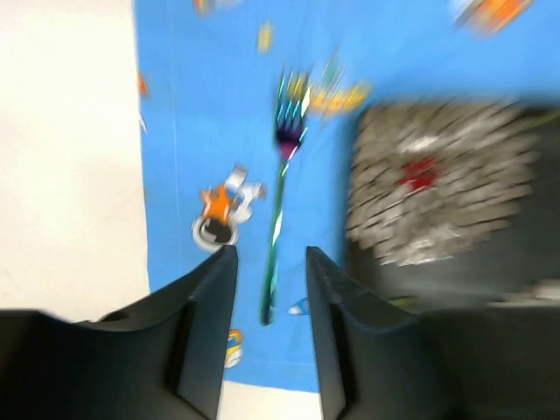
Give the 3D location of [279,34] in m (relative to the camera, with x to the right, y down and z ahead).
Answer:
(-0.002, -0.131, 0.246)

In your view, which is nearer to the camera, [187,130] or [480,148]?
[480,148]

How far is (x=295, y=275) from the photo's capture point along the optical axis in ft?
0.966

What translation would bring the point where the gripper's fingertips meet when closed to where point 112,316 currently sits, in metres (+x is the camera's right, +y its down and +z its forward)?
(-0.031, 0.006, -0.076)

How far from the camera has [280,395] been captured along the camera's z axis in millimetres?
331

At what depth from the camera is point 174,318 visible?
2.86 inches

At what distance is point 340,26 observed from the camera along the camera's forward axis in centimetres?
24.0

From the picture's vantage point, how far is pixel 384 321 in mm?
68

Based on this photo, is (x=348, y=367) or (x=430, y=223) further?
(x=430, y=223)

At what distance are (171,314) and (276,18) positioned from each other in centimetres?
23.6

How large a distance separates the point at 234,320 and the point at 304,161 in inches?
6.26

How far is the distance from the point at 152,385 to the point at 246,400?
1.039 feet

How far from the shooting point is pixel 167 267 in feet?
1.015

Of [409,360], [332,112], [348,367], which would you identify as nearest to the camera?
[409,360]

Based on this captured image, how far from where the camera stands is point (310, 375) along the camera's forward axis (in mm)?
320

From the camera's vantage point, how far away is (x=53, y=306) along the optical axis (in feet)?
1.110

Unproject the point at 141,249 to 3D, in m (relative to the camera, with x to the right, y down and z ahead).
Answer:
(-0.128, 0.032, 0.308)

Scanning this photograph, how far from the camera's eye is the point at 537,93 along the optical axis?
9.19 inches

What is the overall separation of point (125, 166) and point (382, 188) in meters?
0.212

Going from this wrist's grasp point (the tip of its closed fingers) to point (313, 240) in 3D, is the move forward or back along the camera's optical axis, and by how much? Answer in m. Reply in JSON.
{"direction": "forward", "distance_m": 0.134}

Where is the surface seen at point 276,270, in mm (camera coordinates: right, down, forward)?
(-6, 48, 296)

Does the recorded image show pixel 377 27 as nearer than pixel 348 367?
No

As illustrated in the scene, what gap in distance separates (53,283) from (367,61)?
346mm

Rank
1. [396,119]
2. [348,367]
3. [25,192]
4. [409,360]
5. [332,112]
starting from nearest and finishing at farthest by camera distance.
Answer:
[409,360]
[348,367]
[396,119]
[332,112]
[25,192]

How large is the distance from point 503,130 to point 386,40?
0.101 m

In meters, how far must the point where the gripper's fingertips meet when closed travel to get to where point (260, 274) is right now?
0.154

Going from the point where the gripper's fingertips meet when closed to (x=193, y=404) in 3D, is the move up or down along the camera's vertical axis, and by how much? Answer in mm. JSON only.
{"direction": "down", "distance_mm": 31}
